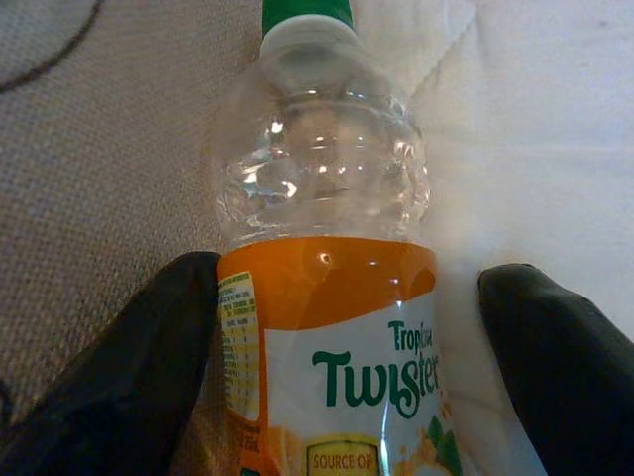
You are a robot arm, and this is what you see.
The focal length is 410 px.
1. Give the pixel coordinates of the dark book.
no dark book in view
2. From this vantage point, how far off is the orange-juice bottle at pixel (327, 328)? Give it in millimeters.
74
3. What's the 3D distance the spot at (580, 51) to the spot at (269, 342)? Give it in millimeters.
120
